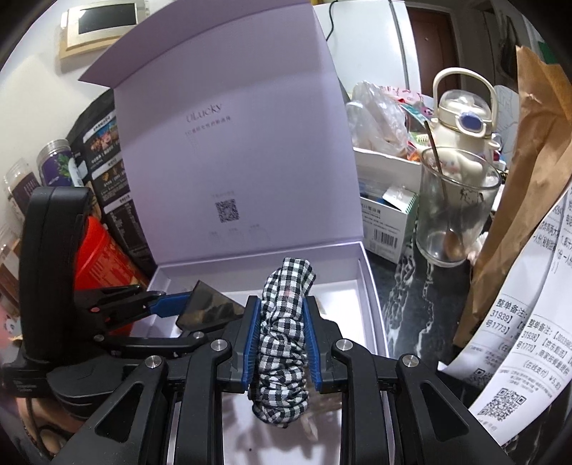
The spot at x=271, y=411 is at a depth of 84 mm.
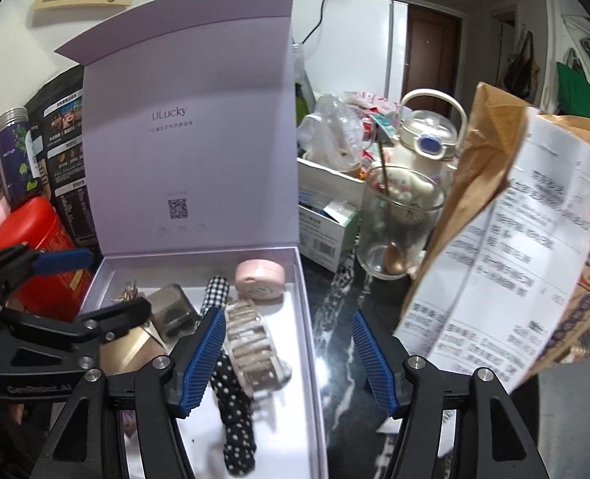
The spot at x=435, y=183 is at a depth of 267 mm.
